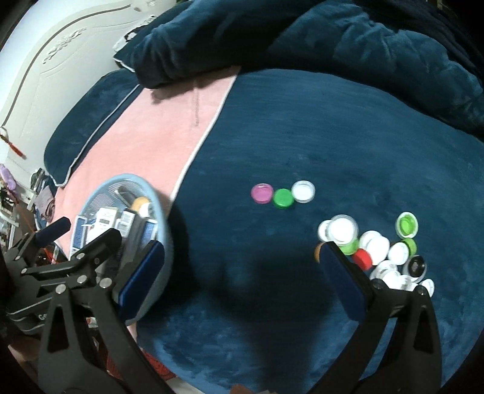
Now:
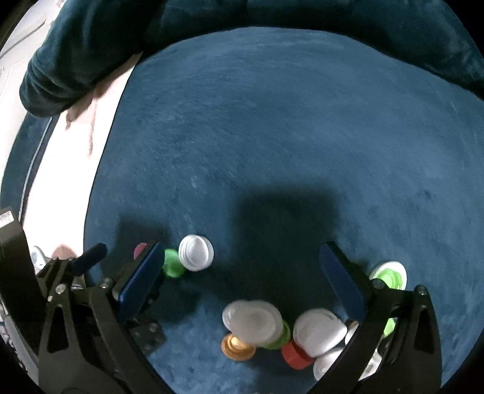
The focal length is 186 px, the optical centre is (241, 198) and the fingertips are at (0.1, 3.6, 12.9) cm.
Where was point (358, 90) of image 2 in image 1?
[396, 130]
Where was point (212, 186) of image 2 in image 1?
[312, 160]
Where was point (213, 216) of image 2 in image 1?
[314, 175]
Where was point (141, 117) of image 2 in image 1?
[252, 113]
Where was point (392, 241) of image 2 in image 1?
[407, 205]
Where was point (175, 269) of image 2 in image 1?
[285, 201]
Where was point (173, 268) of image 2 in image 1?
[285, 200]
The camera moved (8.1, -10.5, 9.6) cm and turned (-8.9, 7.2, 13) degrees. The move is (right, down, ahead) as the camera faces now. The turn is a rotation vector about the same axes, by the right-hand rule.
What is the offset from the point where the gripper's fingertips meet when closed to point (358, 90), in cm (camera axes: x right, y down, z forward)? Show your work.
In image 1: (396, 130)
Lens distortion: too large to triangulate
Estimated depth ≈ 14.3 cm
Right of the camera ≈ 12.4 cm
Down from the camera ≈ -11.5 cm
From the fingertips = (right, down, depth) - fingertips = (12.4, -11.5, 14.3) - (0.1, 3.6, 12.9) = (12.3, -15.1, 1.4) cm
Between the fingers? no
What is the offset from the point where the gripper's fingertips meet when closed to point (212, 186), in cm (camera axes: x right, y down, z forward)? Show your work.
In image 1: (312, 160)
Lens distortion: too large to triangulate
Estimated depth ≈ 16.0 cm
Right of the camera = (x - centre x) * depth / focal length = (212 - 241) * 16.0 / 186 = -2.5 cm
Down from the camera = (y - centre y) * depth / focal length = (186 - 198) * 16.0 / 186 = -1.0 cm
From the fingertips = (right, down, depth) - fingertips = (-2.5, -1.0, 16.0) - (0.1, 3.6, 12.9) = (-2.6, -4.6, 3.1) cm
Between the fingers? no
